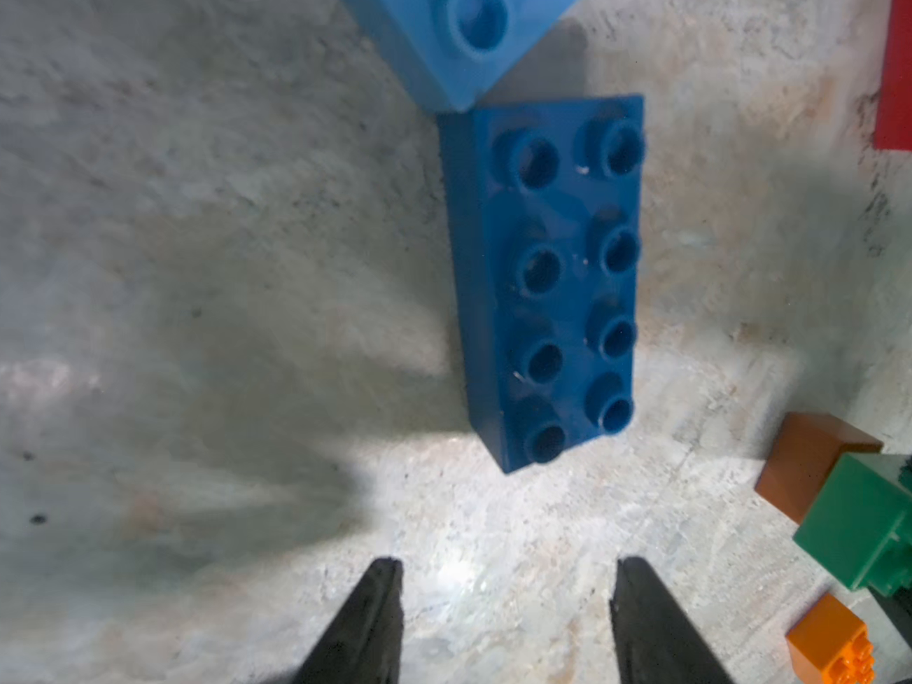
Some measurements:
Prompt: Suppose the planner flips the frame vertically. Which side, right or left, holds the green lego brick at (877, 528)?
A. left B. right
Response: B

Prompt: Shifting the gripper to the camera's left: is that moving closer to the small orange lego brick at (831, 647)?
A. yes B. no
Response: B

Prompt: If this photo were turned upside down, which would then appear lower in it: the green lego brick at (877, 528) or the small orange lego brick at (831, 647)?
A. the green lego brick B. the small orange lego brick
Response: A

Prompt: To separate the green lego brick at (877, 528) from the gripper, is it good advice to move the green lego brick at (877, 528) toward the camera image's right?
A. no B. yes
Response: B

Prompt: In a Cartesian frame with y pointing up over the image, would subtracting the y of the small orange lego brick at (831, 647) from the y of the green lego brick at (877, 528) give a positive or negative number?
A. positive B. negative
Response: A

